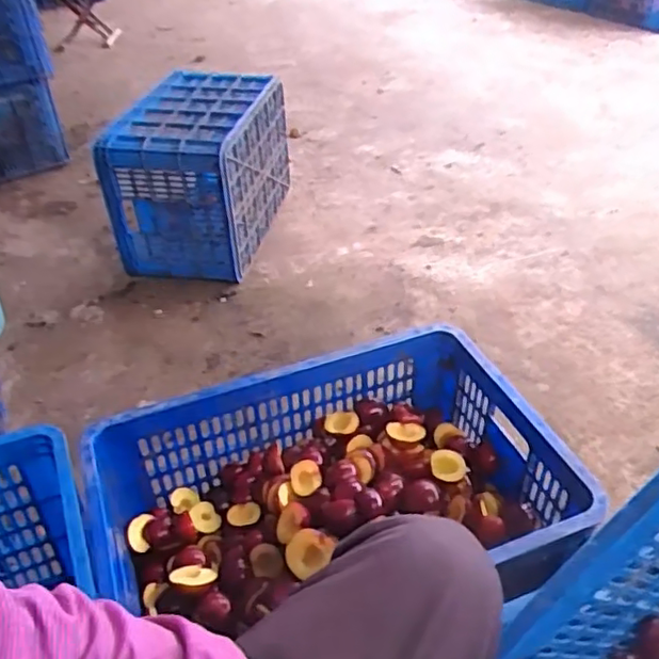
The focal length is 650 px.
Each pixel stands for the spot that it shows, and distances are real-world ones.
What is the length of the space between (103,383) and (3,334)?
30.7 cm

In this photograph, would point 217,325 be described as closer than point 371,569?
No

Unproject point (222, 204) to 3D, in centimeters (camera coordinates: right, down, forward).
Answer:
(-24.2, -28.3, 147.0)

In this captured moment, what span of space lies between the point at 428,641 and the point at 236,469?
0.547m

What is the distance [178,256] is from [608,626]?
1266 mm

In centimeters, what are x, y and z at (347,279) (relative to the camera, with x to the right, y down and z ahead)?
(4.3, -12.0, 157.7)

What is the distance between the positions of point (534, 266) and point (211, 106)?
2.914 ft

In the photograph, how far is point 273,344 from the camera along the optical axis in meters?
1.408

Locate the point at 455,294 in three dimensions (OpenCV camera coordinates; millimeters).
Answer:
(299, -82, 1538)

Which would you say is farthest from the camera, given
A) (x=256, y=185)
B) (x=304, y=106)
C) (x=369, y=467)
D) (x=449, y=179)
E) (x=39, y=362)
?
(x=304, y=106)

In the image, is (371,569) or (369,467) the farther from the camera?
(369,467)

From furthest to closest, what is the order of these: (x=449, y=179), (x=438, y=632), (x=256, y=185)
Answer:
1. (x=449, y=179)
2. (x=256, y=185)
3. (x=438, y=632)

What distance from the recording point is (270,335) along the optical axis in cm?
143.3

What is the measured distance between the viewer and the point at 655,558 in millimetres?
521

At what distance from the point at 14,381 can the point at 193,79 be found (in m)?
0.914

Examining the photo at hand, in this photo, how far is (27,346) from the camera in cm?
145.7

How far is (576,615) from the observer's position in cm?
51.6

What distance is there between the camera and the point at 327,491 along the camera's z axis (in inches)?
33.45

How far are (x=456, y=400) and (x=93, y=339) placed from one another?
0.859 m

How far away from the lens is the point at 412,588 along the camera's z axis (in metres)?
0.454

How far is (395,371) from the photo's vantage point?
3.170 ft

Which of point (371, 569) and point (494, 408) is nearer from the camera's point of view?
point (371, 569)

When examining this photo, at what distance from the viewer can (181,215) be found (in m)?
1.508
